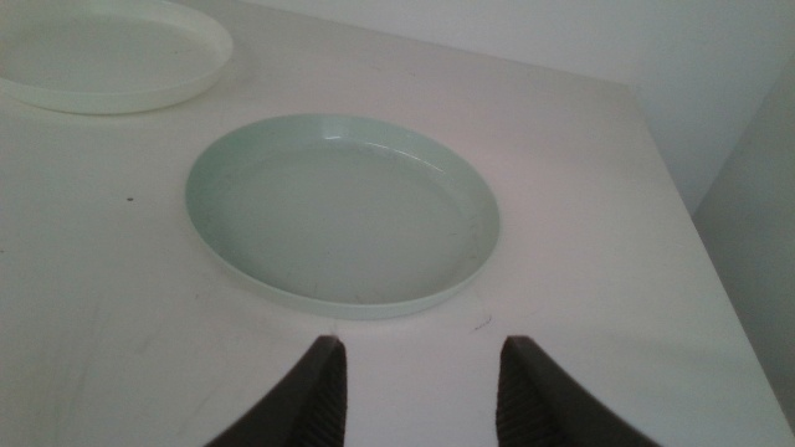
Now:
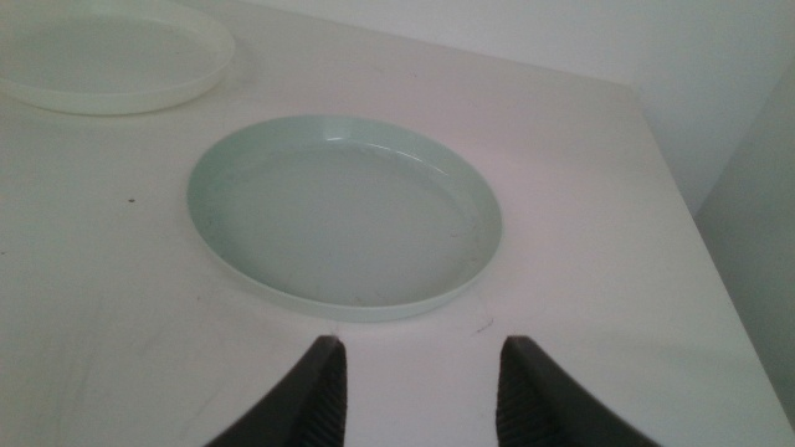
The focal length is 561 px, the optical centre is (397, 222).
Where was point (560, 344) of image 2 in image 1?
[559, 342]
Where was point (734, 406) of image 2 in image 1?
[732, 404]
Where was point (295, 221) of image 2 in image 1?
[293, 220]
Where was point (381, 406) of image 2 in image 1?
[380, 404]
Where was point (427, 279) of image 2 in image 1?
[426, 278]
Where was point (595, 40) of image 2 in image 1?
[593, 39]
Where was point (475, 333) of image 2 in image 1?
[473, 331]
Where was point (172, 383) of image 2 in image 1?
[170, 380]
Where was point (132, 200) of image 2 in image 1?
[130, 199]
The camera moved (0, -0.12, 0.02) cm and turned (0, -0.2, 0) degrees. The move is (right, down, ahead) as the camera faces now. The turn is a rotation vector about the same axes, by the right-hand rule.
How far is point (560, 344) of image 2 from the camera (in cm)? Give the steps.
Match in image 1: (559, 342)
Lens distortion: small
Without the rotation = (559, 342) rotated by (0, 0.2, 0) degrees = (561, 342)
Shift in y = 342 - 344 = -2 px, too small to triangulate
Depth ≈ 30.2 cm
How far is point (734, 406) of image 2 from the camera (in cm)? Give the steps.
Match in image 1: (732, 404)
Lens distortion: small
Without the rotation = (732, 404) rotated by (0, 0.2, 0) degrees = (735, 404)
Shift in y = 404 - 406 = -2 px, too small to triangulate
Depth ≈ 29.2 cm
